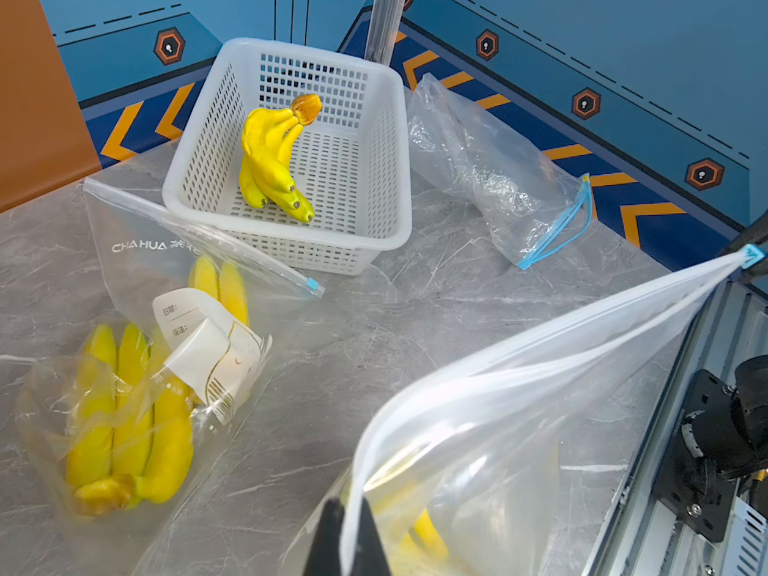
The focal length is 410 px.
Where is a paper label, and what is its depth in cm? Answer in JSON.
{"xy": [220, 353], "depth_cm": 31.5}
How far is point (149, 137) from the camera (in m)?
0.620
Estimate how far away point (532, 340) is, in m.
0.132
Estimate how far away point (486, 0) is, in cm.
70.4
